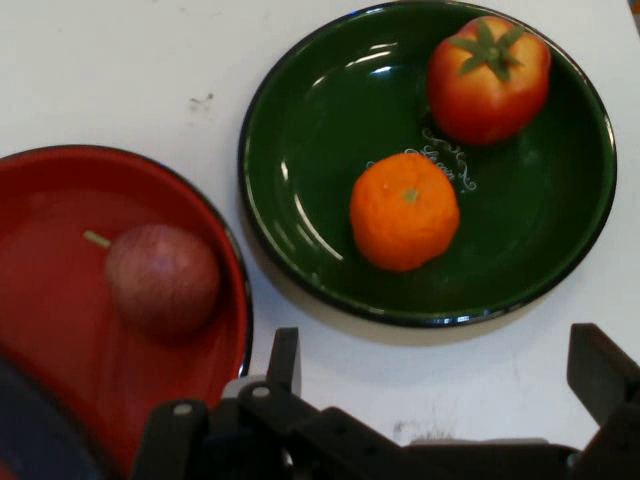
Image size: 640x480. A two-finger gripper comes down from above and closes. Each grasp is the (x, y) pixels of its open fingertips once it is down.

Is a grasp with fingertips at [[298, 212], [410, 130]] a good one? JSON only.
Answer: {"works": false, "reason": "slips"}

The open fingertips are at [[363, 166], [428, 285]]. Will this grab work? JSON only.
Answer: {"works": true}

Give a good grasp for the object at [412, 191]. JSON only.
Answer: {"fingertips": [[332, 213], [473, 228]]}

